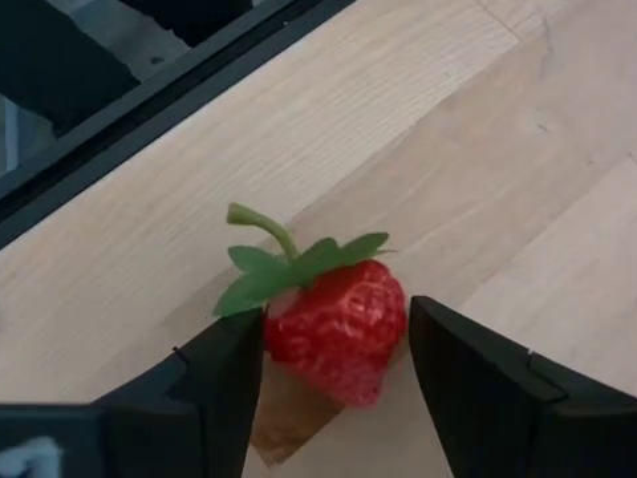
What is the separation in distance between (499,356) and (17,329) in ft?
0.381

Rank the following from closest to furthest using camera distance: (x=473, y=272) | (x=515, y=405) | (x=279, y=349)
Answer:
(x=515, y=405)
(x=279, y=349)
(x=473, y=272)

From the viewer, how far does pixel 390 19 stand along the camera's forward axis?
0.141m

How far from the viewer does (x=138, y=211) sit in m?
0.119

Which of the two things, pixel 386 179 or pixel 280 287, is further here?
pixel 386 179

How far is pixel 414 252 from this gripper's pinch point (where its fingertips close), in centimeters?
2.9

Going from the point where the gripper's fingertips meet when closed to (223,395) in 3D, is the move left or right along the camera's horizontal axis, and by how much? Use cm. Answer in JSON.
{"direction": "left", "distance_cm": 2.0}

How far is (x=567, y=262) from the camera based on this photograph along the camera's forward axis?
4.73 inches

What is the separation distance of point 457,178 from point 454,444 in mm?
73

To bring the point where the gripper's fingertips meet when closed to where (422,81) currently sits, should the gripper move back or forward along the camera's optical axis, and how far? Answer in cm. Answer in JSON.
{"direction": "forward", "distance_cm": 2.5}

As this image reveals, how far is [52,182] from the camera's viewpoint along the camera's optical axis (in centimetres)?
12.4

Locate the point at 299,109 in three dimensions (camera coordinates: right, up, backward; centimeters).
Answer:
(-0.6, 3.9, -13.0)

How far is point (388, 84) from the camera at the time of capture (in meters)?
0.134

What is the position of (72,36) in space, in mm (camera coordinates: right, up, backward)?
(-283, 233, -473)

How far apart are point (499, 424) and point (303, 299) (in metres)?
0.045

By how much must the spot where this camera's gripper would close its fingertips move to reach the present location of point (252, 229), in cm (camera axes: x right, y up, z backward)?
(-2.3, 2.2, -1.1)

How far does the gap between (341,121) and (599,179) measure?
0.076 metres

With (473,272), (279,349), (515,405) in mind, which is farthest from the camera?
(473,272)

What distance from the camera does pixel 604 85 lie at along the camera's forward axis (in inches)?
5.37

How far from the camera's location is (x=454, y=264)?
0.389 ft

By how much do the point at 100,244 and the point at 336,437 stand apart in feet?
0.267

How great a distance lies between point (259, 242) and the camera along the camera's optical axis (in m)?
0.119

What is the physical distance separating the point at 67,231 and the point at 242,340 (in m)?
0.071

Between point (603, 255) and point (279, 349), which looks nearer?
point (279, 349)

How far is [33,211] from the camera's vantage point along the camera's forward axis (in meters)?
0.118

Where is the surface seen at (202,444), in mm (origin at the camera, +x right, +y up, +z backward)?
(-16, -29, -59)

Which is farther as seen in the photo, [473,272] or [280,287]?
[473,272]
